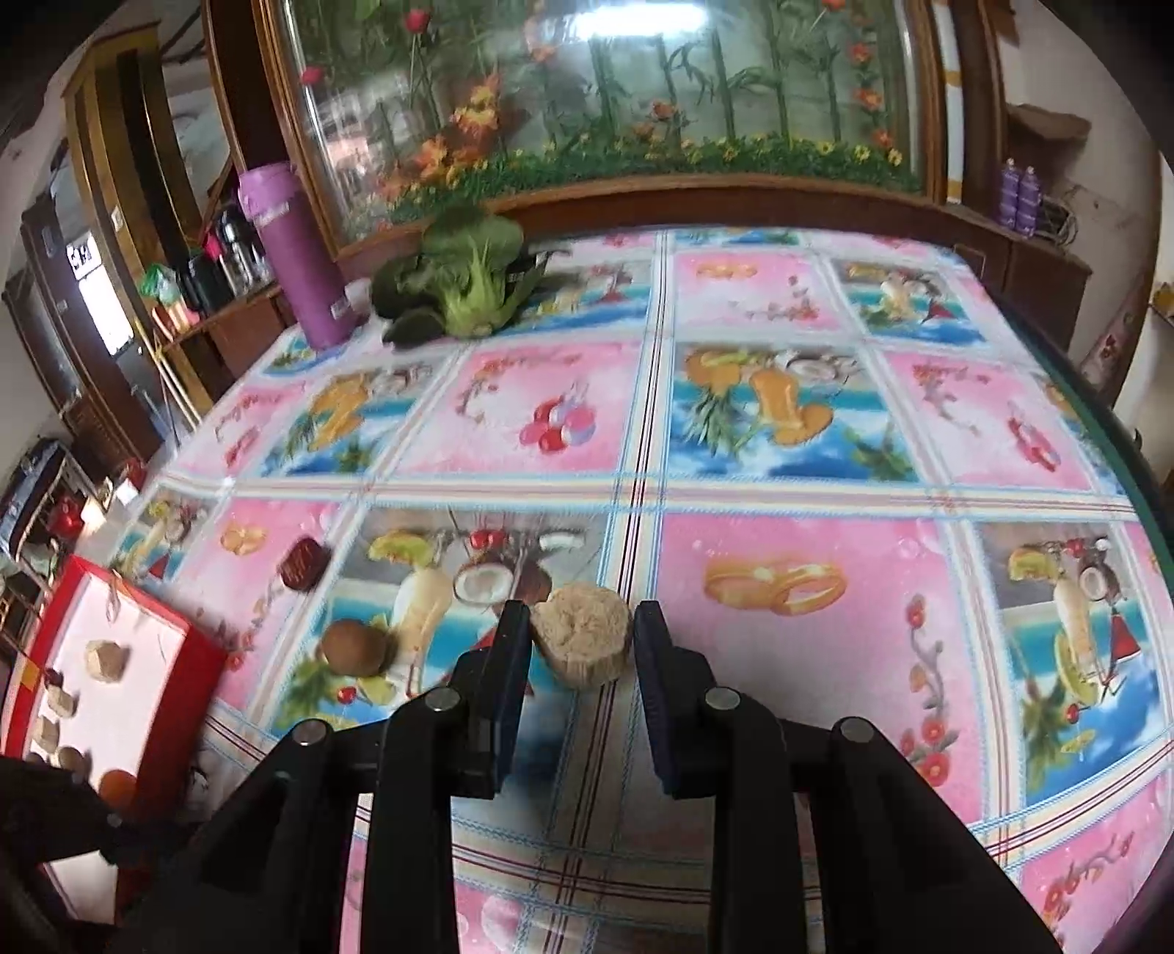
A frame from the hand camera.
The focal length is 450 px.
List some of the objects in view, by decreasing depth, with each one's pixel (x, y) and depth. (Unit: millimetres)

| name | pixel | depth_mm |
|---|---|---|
| green leafy vegetable | [469, 277] | 296 |
| purple thermos bottle | [272, 197] | 283 |
| dark red date | [307, 561] | 182 |
| brown round ball | [352, 648] | 141 |

